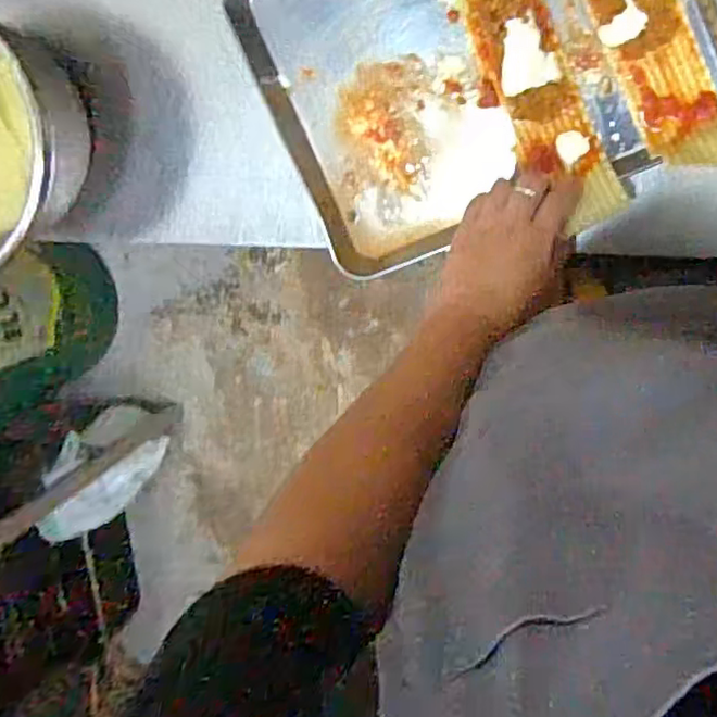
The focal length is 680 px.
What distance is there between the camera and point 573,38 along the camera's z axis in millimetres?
528

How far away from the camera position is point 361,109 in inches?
24.12

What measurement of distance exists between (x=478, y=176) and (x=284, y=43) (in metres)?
0.218

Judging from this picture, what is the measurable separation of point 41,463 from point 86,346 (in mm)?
225

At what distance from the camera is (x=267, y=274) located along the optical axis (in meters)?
1.555

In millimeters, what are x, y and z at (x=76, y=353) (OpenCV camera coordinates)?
(-544, -38, 1587)

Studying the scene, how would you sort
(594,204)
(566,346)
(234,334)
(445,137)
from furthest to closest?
(234,334) > (445,137) > (594,204) > (566,346)

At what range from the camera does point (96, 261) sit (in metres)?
1.554

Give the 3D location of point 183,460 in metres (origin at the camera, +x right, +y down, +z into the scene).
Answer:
(-0.361, 0.194, 1.746)

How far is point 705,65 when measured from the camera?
49.5 centimetres

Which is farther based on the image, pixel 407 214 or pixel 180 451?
pixel 180 451

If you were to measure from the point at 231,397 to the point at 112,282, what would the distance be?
1.151 ft

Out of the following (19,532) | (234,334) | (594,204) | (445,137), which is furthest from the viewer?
(234,334)

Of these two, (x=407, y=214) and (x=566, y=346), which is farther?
(x=407, y=214)

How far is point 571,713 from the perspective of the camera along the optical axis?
0.735ft

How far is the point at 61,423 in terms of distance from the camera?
62.76 inches

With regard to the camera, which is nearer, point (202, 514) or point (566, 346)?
point (566, 346)

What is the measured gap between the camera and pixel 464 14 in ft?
1.812

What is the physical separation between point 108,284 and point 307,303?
41.3 cm

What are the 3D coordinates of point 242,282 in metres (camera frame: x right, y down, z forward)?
(-0.238, -0.180, 1.587)

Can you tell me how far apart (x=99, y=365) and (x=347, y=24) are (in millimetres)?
1187

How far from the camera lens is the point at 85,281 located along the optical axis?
154.9 centimetres

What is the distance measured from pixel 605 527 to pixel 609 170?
0.376 meters
